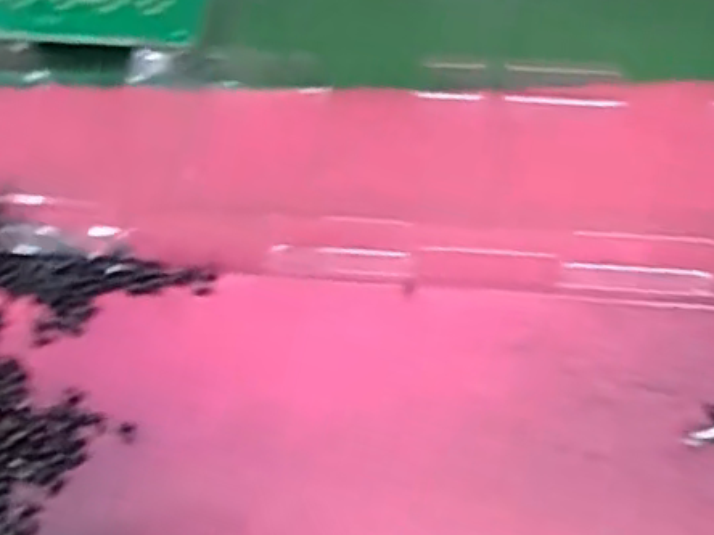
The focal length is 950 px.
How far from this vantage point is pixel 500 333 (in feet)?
1.040

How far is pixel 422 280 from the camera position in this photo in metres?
0.326

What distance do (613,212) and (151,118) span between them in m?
0.180

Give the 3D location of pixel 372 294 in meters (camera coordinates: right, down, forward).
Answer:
(0.005, 0.009, 0.325)

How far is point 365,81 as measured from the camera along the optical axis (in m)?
0.379

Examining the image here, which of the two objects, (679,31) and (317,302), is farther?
(679,31)

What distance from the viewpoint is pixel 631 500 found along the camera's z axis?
0.956 feet

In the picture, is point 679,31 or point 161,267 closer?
point 161,267

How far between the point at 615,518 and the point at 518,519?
2.8 cm

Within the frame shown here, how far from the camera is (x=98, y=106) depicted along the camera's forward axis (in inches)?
14.80

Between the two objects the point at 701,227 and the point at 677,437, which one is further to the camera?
the point at 701,227

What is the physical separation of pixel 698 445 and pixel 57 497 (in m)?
0.198

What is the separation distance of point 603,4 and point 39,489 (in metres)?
0.281

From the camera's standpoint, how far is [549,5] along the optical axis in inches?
15.29

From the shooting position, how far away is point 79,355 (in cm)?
32.3

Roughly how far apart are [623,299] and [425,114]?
0.336 feet

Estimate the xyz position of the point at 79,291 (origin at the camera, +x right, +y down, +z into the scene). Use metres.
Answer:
(-0.097, 0.008, 0.332)

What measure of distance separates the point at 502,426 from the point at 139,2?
0.231 meters

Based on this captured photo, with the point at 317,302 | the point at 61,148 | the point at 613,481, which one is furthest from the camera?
the point at 61,148

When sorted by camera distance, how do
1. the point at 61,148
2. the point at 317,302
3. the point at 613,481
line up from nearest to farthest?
the point at 613,481 → the point at 317,302 → the point at 61,148

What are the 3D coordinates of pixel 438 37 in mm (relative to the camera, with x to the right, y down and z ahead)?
(34, -95, 386)

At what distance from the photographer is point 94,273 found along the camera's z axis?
0.334 metres

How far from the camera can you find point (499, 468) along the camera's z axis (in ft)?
0.975
